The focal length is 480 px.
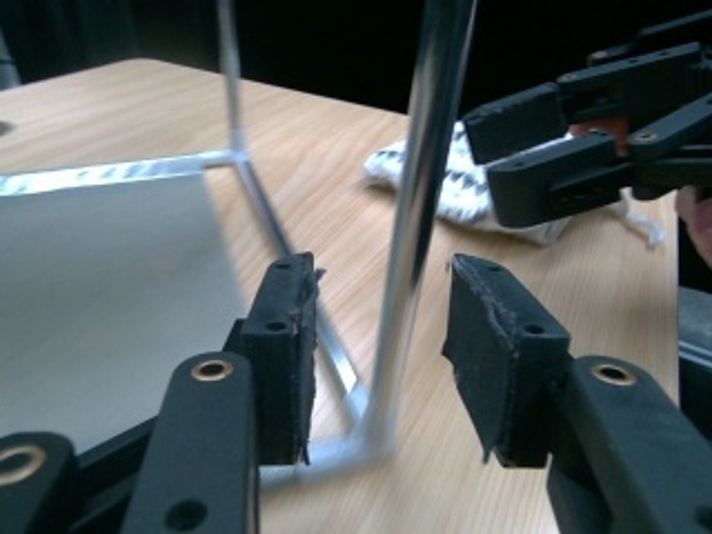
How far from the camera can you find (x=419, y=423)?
0.624 feet

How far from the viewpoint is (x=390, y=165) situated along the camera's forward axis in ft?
1.063

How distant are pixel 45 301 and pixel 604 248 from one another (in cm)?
31.8

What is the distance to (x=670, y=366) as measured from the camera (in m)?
0.227

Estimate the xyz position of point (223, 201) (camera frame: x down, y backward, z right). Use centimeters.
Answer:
(-4.4, -31.9, -8.9)

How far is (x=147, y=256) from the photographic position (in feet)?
0.867

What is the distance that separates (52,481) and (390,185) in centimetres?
30.9

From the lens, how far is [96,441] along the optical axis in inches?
6.79

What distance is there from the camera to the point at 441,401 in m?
0.200

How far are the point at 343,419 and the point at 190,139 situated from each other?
0.985 ft

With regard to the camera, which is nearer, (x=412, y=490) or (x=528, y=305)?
(x=528, y=305)

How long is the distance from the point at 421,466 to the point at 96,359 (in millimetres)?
142

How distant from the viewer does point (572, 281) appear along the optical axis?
0.903 feet

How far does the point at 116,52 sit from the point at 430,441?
230.2cm

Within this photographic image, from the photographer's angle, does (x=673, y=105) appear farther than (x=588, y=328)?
No

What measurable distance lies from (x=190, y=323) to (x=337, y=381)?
0.077 metres

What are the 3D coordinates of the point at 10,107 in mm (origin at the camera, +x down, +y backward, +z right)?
(-148, -434, -322)

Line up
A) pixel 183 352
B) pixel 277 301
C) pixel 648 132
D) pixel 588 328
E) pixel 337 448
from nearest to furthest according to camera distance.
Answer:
pixel 277 301, pixel 648 132, pixel 337 448, pixel 183 352, pixel 588 328

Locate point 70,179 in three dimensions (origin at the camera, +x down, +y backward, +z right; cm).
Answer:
(-6.2, -33.1, -20.2)

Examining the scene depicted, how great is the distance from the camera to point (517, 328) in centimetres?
7.4

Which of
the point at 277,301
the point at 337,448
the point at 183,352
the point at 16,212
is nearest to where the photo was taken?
the point at 277,301

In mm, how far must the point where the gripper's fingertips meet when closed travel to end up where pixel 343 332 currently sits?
118

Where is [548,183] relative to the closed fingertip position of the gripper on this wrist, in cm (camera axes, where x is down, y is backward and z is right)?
(-3.5, -4.6, 5.8)

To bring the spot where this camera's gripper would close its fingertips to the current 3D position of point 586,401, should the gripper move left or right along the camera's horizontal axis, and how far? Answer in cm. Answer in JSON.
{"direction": "right", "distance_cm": 2.5}

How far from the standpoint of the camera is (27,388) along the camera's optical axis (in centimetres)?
18.9

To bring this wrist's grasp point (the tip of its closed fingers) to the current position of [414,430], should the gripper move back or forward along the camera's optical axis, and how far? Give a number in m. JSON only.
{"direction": "forward", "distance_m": 0.074}

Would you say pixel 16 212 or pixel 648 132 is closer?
pixel 648 132
